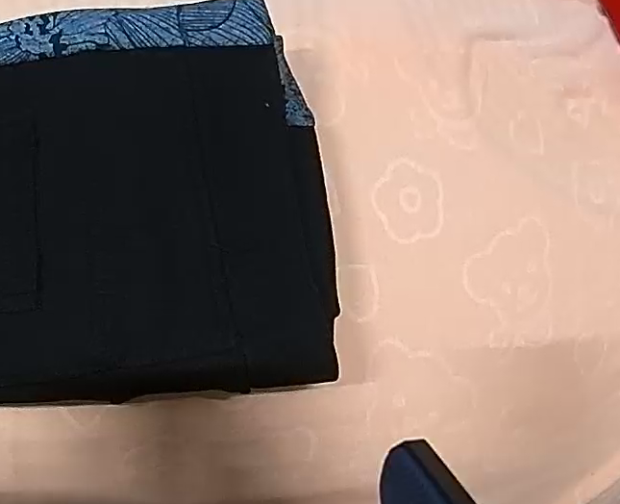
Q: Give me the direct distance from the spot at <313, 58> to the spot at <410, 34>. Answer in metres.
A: roughly 0.076 metres
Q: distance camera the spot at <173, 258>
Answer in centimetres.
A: roughly 25.6 centimetres
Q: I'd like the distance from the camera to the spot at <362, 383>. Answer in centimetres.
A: roughly 31.7 centimetres
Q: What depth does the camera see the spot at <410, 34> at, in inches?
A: roughly 15.3 inches
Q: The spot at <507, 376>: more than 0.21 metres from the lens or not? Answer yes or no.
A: yes
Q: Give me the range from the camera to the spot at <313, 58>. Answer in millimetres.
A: roughly 369 millimetres
